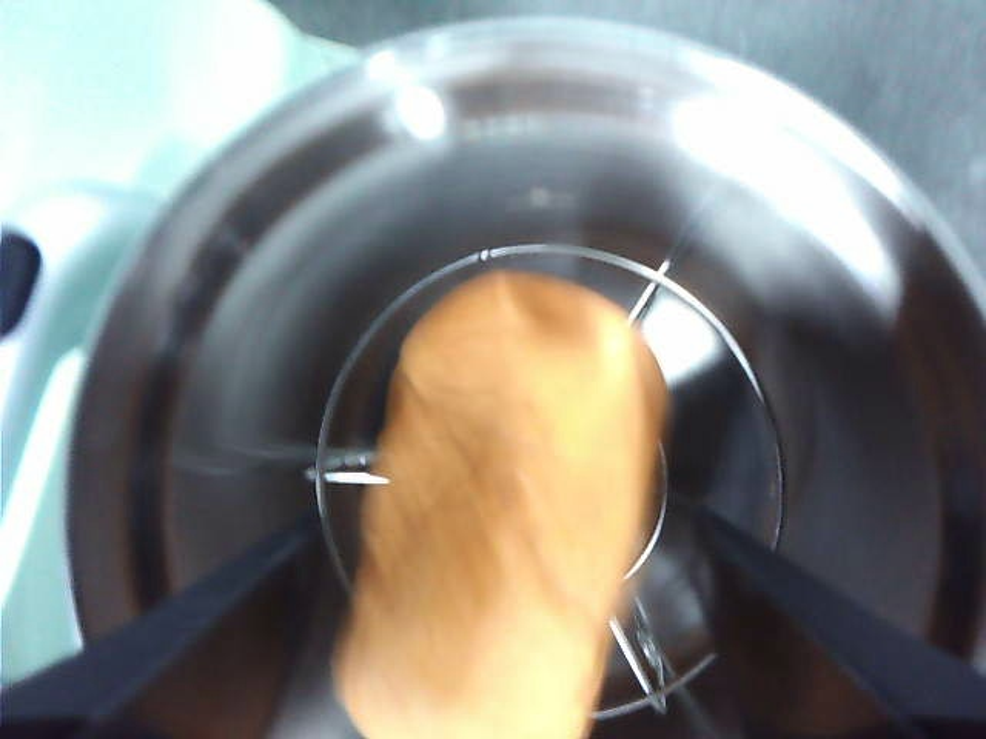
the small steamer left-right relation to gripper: Left.
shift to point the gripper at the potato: 0.0 inches to the left / 0.4 inches up.
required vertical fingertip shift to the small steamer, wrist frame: 0.5 inches up.
